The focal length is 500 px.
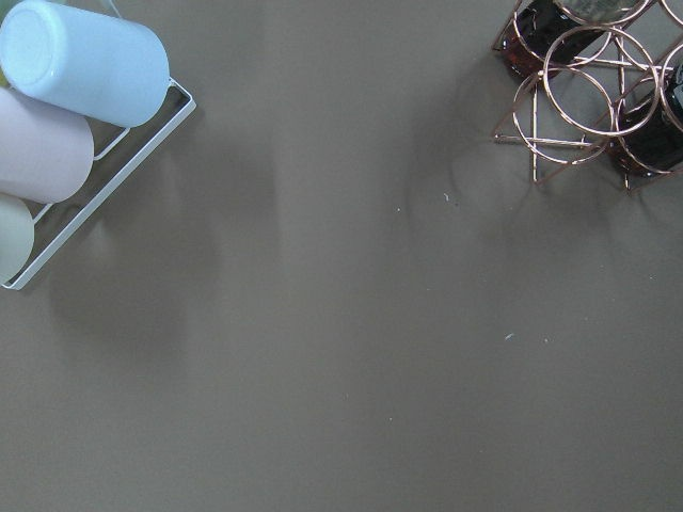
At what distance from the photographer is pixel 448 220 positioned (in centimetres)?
45.2

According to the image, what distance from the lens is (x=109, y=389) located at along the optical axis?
1.361ft

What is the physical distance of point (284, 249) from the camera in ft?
1.443

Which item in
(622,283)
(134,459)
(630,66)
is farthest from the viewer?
(630,66)

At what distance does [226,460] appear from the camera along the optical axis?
16.18 inches

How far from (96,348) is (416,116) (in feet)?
1.148

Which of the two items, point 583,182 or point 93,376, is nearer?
point 93,376

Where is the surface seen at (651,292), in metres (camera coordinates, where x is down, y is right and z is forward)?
(0.031, 0.282, 0.451)

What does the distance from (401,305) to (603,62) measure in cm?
30.9

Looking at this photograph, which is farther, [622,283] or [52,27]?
[622,283]

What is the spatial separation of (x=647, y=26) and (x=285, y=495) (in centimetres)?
55.8

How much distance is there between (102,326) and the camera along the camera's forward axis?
422 mm

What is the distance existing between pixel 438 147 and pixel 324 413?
0.259 meters

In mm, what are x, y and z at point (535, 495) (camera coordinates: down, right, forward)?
(201, 164, 420)

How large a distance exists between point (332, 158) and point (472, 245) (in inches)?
5.90

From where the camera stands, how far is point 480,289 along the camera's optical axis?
0.443m

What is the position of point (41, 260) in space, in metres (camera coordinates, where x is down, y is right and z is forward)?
(0.002, -0.257, 0.423)

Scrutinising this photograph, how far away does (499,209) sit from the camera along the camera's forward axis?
456 mm

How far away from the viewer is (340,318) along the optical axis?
433 mm

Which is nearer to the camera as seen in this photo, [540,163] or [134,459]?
[134,459]

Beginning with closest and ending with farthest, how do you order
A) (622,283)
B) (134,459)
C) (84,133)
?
(84,133) < (134,459) < (622,283)

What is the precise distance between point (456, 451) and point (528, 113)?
31.7cm

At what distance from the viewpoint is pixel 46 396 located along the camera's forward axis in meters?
0.411
